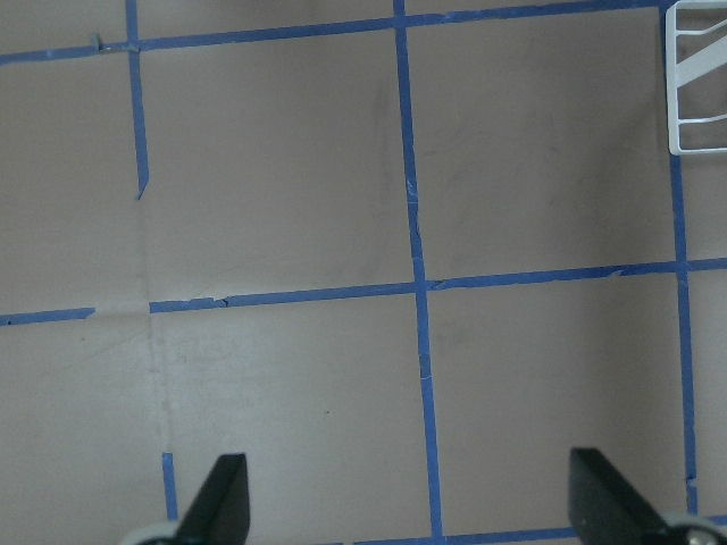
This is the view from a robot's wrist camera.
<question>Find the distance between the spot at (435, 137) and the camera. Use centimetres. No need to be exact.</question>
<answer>Around 48cm</answer>
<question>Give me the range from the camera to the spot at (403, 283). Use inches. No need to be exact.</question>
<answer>Around 19in</answer>
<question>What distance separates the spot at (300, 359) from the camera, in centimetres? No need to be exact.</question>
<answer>Around 49cm</answer>
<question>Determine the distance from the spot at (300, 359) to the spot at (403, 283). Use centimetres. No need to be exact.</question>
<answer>Around 12cm</answer>
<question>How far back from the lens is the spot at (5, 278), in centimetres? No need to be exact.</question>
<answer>Around 49cm</answer>
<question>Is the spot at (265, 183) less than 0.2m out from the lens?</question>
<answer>No</answer>
